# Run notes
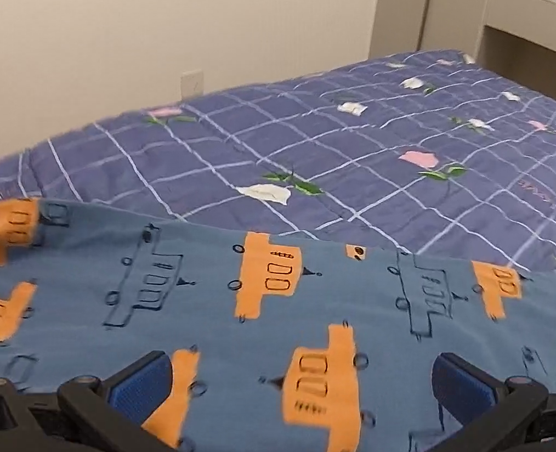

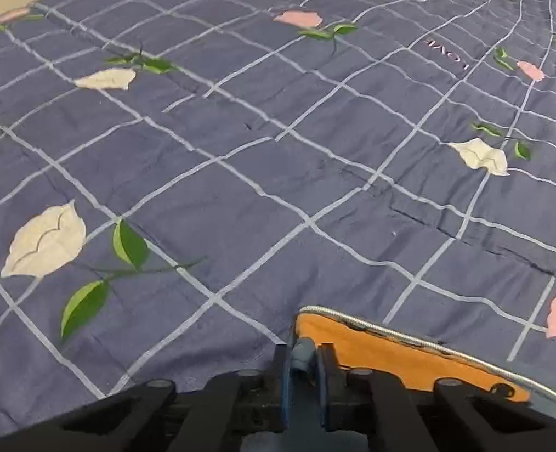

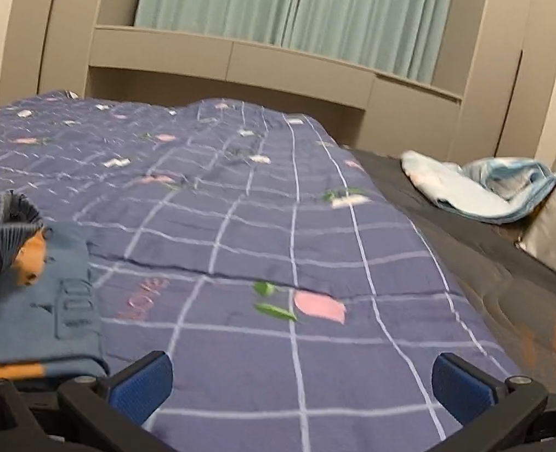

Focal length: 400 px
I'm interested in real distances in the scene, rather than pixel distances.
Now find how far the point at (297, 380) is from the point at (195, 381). About 5.1 centimetres.
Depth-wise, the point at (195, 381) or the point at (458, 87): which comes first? The point at (195, 381).
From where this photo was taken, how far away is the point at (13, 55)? About 163.2 centimetres.
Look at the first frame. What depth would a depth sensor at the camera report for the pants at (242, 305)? About 25.9 centimetres.
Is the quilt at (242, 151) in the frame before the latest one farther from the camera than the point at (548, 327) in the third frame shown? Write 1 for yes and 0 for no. 0
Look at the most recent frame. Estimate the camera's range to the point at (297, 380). About 19.4 centimetres.
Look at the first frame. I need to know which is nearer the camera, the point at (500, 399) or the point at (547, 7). The point at (500, 399).
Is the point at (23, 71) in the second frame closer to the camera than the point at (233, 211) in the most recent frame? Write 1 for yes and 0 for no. 1
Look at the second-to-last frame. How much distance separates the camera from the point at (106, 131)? About 23.7 centimetres.
